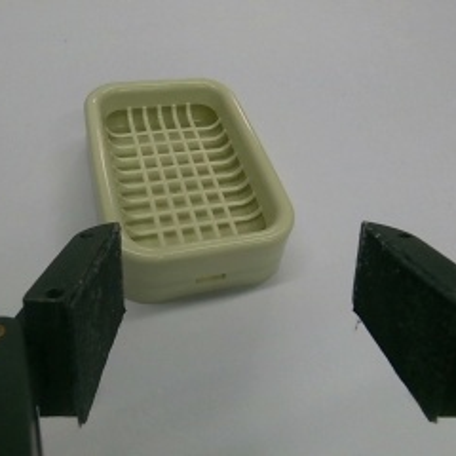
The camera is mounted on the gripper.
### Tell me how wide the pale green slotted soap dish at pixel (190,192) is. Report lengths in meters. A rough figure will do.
0.08

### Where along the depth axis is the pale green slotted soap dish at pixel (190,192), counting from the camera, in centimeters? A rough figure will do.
21

